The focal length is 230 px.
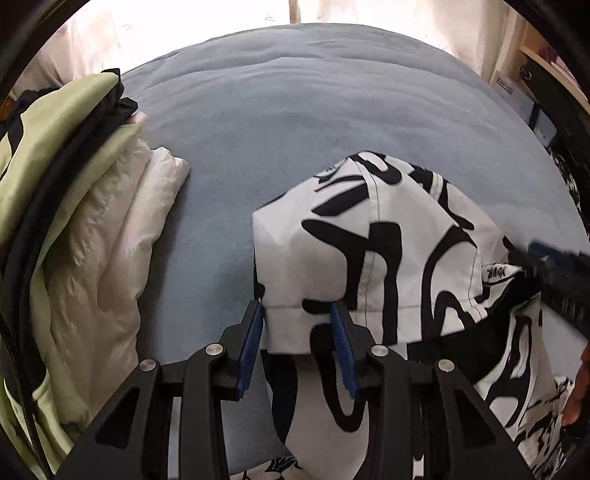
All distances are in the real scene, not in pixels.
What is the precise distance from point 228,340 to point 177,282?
3.81 inches

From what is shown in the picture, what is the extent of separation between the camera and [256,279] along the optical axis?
0.13 m

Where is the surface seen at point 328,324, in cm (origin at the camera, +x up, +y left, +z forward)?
(-4.1, -1.9, 12.0)

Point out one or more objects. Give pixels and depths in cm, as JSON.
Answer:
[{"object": "black-and-white printed jacket", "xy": [376, 251], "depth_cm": 12.4}, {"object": "blue bed", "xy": [295, 122], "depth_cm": 22.0}]

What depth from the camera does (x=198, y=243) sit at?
6.73 inches

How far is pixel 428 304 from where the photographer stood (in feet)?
0.41

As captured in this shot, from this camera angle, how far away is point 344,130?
0.698 feet

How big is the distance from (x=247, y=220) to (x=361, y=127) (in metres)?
0.16

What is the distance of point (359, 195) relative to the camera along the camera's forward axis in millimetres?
128

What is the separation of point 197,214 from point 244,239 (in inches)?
2.00

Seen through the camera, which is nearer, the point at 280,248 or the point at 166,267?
the point at 280,248

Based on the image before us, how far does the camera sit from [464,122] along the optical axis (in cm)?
23.0

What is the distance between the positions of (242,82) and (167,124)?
13.0 cm

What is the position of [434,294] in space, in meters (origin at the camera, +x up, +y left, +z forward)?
(-0.029, -0.092, 0.128)

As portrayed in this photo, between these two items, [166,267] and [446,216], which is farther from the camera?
[166,267]

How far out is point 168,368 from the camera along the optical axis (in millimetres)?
70

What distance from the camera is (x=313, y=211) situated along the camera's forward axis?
12.7 centimetres

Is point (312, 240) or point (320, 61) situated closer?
point (312, 240)
